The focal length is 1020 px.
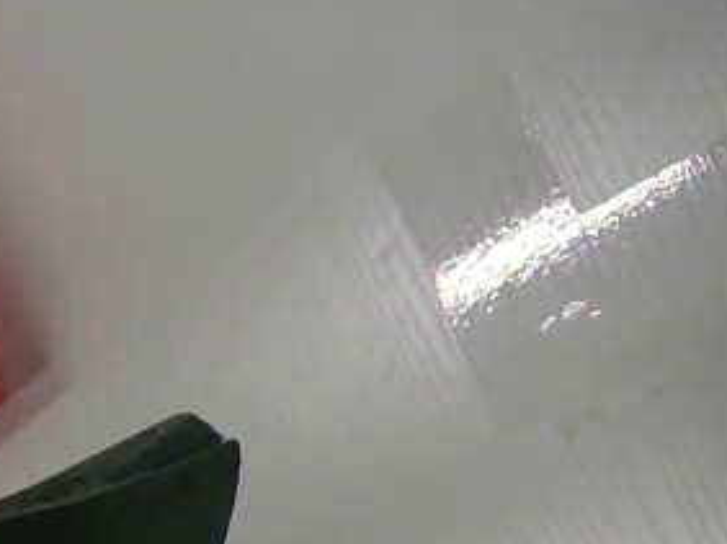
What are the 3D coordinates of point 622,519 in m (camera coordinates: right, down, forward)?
(0.077, 0.074, 0.291)

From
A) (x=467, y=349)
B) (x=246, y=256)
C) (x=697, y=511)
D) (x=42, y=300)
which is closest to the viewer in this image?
(x=697, y=511)

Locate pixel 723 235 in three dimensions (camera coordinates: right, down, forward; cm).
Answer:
(10.1, -1.0, 27.5)

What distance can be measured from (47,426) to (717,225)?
0.24 metres

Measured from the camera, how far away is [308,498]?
0.33 metres

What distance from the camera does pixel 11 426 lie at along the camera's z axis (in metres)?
0.38

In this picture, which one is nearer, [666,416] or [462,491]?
[666,416]

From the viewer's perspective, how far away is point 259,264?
1.100 ft

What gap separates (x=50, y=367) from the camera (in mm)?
369

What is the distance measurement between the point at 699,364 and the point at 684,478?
34 millimetres

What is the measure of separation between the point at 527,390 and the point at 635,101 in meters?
0.09

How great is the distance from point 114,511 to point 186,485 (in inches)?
0.86

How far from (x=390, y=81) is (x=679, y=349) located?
0.12 meters

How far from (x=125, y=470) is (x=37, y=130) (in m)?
0.27

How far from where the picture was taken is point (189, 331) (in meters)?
0.35

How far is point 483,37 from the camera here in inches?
11.87

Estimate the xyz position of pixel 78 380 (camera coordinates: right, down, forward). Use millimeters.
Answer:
(-95, 38, 366)

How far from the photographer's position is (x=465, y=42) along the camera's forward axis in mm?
304

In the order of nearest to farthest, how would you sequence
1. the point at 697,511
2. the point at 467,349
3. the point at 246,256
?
the point at 697,511 → the point at 467,349 → the point at 246,256

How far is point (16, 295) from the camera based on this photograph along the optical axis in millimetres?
372

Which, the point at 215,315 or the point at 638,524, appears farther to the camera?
the point at 215,315

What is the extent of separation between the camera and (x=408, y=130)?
0.31 metres

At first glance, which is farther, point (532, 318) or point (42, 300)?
point (42, 300)
